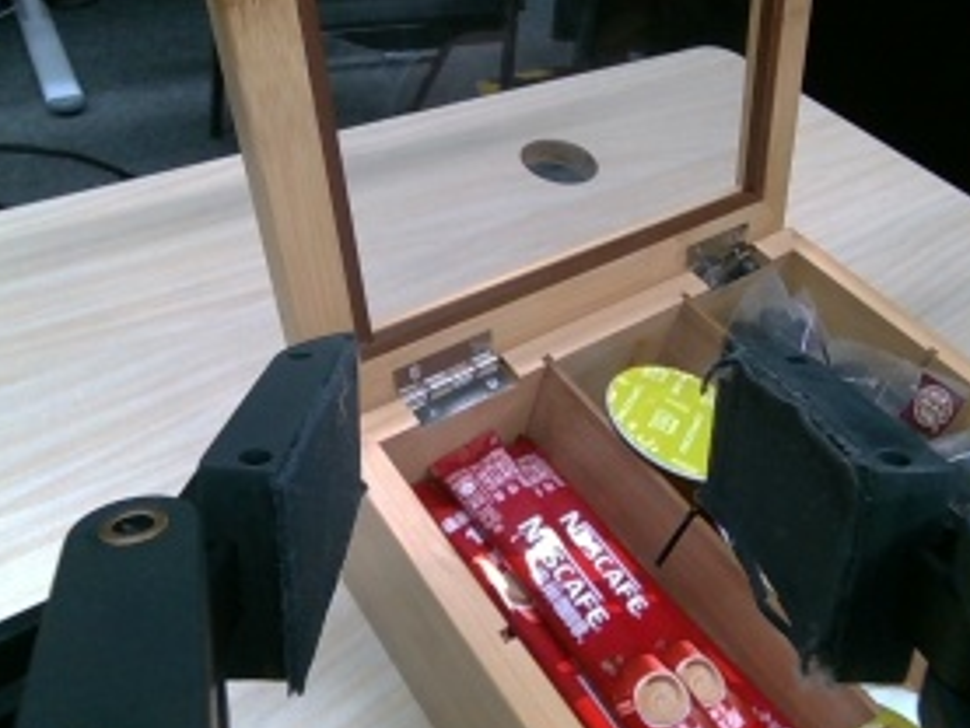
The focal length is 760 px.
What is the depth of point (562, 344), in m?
0.265
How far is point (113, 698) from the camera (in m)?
0.050
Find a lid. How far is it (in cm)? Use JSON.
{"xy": [442, 211], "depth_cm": 23.7}
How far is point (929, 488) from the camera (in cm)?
7.1
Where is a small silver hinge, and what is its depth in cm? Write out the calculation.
Location: (446, 383)
Edges: (442, 350), (466, 408)
Apparent size = sqrt((466 - 442)**2 + (408 - 350)**2) = 63 px
Real size ~ 2.0 cm
Distance from the camera = focal length * real size / apparent size = 760 * 2.0 / 63 = 24.1 cm
